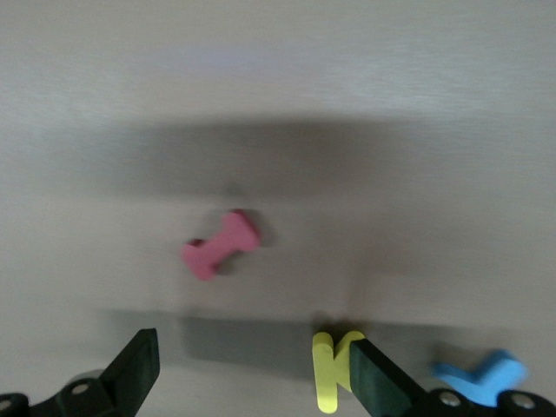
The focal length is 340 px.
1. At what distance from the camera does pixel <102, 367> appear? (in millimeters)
165 millimeters
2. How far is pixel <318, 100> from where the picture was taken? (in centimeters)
12.1 centimeters
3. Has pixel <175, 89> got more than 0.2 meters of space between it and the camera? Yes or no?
no
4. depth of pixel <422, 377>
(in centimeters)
13.9 centimeters
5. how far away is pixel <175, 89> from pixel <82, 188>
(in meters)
0.060 meters
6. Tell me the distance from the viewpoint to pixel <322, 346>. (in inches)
5.2 inches
